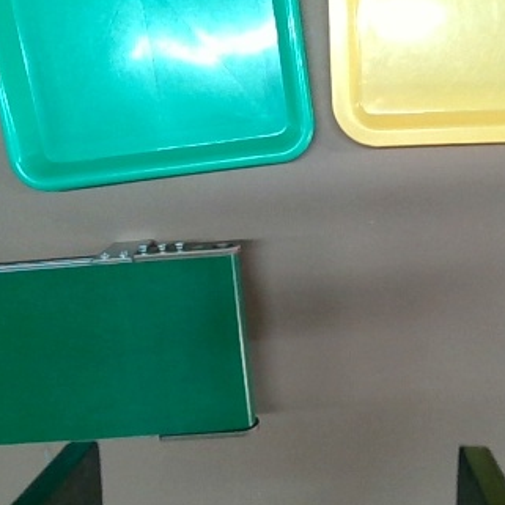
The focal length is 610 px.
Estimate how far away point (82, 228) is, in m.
0.54
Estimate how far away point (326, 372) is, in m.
0.57
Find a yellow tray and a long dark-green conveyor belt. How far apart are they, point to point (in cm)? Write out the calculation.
Yellow tray: pixel (494, 2), depth ≈ 49.3 cm
Long dark-green conveyor belt: pixel (22, 350), depth ≈ 48.6 cm
Offset across the image ≈ 47.3 cm
Depth offset = 49.3 - 48.6 = 0.7 cm
Total distance = sqrt(offset across the image^2 + depth offset^2) = sqrt(47.3^2 + 0.7^2) = 47.3 cm
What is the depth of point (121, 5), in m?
0.49
